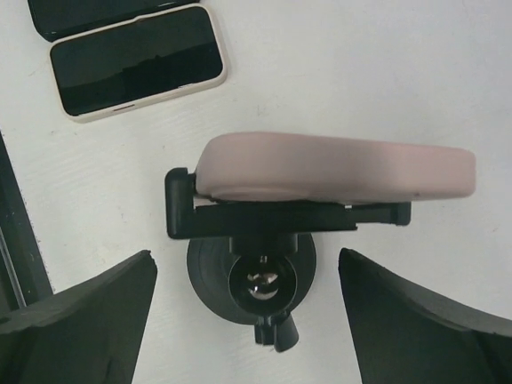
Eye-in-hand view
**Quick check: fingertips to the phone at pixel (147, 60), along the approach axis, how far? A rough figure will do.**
roughly 9 inches

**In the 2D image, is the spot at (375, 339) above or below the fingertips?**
below

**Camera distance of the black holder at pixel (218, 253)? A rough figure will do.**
roughly 12 inches

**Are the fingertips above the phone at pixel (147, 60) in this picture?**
no

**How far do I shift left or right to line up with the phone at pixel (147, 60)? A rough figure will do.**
4 inches to the left

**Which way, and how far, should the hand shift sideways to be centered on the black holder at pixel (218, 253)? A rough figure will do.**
1 inch to the left

